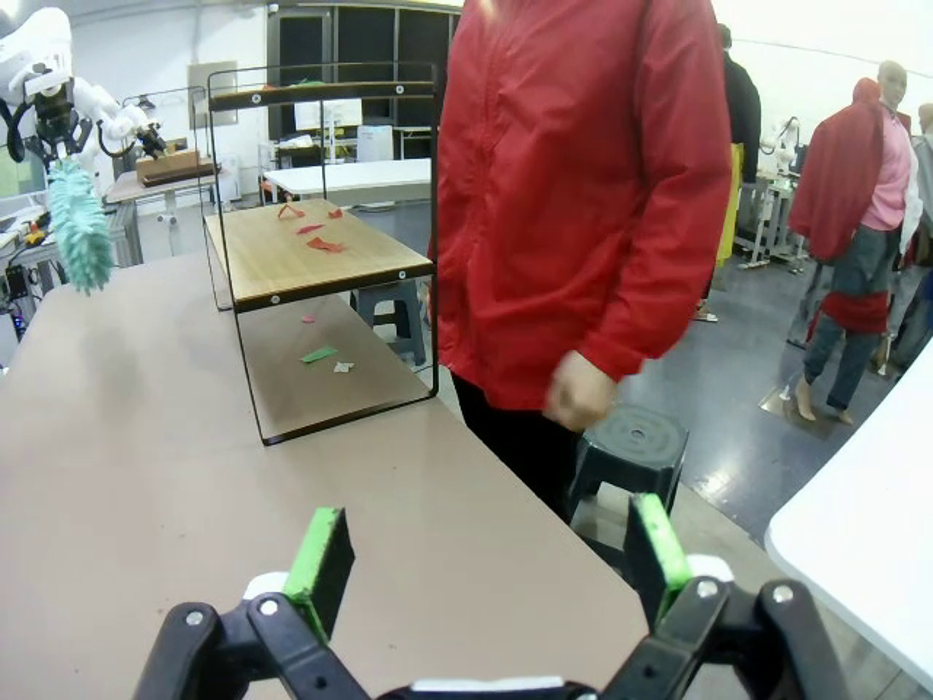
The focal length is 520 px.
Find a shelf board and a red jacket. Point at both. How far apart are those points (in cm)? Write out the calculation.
Shelf board: pixel (299, 394), depth ≈ 60.6 cm
Red jacket: pixel (588, 164), depth ≈ 52.7 cm
Difference across the image ≈ 41.7 cm
Depth difference = 60.6 - 52.7 = 7.9 cm
Distance = √(difference across the image² + depth difference²) = √(41.7² + 7.9²) = 42.4 cm
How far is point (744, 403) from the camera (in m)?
2.154
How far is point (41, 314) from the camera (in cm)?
80.1
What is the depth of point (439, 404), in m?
0.600
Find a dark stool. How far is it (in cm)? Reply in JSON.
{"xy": [633, 452], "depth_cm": 121.9}
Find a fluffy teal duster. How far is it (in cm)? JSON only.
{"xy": [79, 222], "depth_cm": 50.2}
